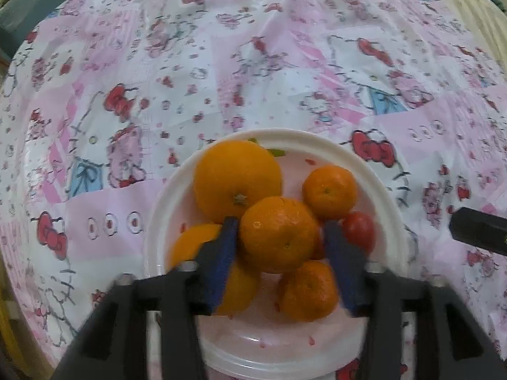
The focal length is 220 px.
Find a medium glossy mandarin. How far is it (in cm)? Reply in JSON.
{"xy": [279, 234], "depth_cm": 9.9}
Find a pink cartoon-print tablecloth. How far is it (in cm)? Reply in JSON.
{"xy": [279, 56], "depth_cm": 23.5}
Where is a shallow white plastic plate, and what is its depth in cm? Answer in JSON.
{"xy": [375, 191], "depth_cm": 17.2}
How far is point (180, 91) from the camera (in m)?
0.19
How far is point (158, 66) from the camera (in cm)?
20.5
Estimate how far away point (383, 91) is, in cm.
23.0
